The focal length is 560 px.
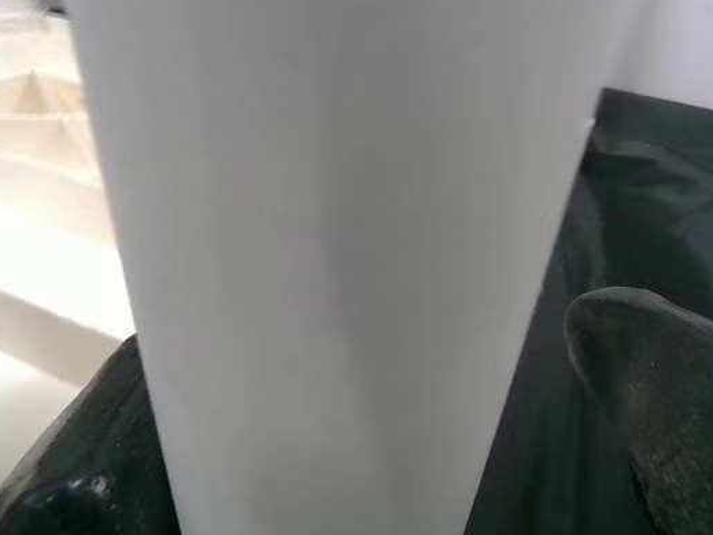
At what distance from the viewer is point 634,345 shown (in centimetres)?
7.8

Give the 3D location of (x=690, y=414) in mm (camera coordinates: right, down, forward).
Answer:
(40, 18, 66)

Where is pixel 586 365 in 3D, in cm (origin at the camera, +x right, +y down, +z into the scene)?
(3.7, 1.6, 8.9)

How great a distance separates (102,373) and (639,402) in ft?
0.229

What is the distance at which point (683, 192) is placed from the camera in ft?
1.220

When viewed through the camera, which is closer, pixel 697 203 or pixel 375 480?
pixel 375 480

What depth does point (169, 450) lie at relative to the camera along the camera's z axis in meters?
0.062

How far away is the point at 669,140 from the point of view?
0.457 meters

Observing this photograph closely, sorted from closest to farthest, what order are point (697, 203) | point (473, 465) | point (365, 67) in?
point (365, 67) → point (473, 465) → point (697, 203)

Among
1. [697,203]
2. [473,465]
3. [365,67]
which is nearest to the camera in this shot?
[365,67]

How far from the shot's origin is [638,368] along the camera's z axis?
0.076 metres

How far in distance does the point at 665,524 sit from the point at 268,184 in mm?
63

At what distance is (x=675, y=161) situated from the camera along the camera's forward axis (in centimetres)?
42.5

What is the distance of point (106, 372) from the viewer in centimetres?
6.7

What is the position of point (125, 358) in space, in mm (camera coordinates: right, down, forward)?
(-28, 11, 68)

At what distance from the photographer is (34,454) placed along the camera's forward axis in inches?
2.39

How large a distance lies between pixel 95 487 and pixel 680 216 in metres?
0.367

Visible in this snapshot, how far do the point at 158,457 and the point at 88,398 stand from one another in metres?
0.011

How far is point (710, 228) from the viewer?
327mm

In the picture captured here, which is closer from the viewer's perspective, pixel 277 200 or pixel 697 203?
pixel 277 200

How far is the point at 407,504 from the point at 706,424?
3.6 cm

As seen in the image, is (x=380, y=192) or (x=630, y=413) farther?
(x=630, y=413)
